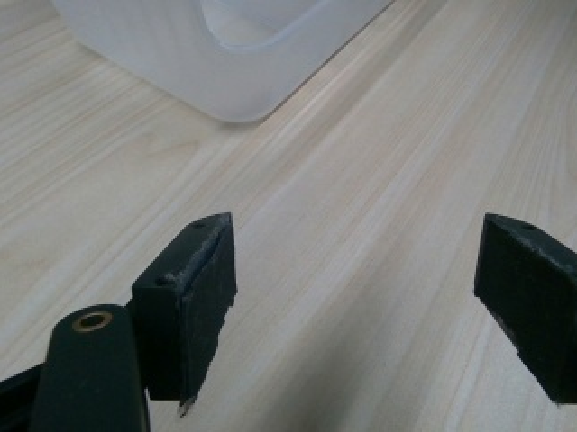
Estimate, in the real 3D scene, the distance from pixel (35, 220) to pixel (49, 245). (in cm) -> 1.5 cm
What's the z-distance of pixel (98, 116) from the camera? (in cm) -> 20.2 cm
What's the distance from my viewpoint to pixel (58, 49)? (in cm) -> 22.9 cm
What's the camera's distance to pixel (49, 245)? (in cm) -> 16.4 cm
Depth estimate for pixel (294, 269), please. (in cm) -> 16.0 cm
